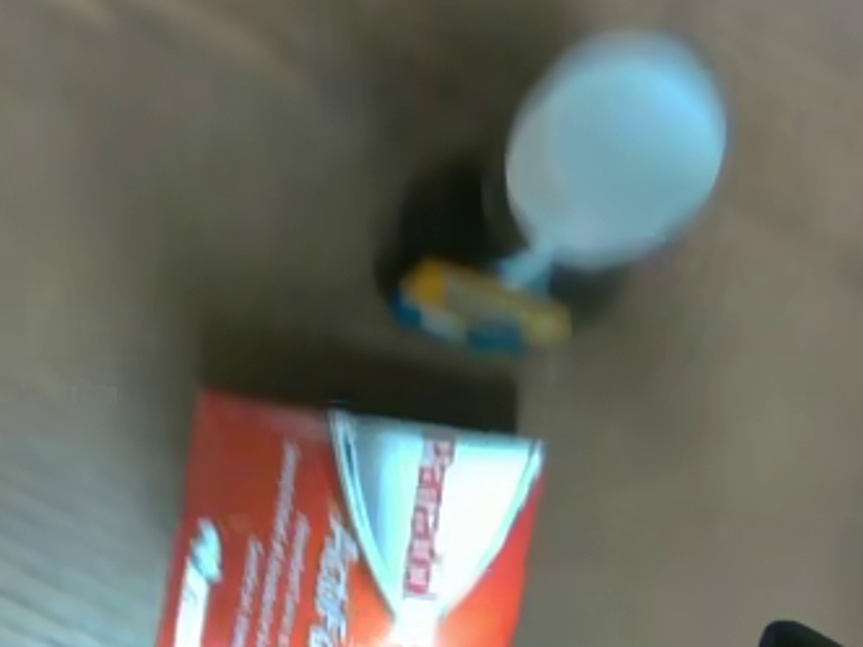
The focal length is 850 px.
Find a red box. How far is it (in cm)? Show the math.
Location: (357, 565)
Endpoints: (174, 541), (521, 595)
Size in pixels = sqrt((521 - 174)**2 + (595 - 541)**2) = 351 px
Real size ~ 8.2 cm
Depth = focal length * real size / size in pixels = 850 * 8.2 / 351 = 19.9 cm
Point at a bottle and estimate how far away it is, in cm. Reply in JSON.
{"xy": [609, 152], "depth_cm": 13.0}
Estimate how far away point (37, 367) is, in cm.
22.7
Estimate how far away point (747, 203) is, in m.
0.251
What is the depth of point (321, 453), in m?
0.198
